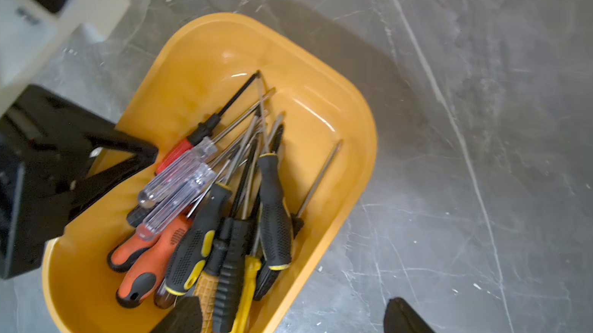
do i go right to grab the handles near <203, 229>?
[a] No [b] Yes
[a] No
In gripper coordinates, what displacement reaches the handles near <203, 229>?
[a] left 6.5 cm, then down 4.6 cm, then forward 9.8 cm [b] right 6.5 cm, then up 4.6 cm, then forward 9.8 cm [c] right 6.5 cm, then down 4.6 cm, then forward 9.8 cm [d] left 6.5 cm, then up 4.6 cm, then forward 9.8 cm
[a] left 6.5 cm, then down 4.6 cm, then forward 9.8 cm
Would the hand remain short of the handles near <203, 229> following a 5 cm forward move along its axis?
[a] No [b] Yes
[b] Yes
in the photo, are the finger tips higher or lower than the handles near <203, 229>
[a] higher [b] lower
[b] lower
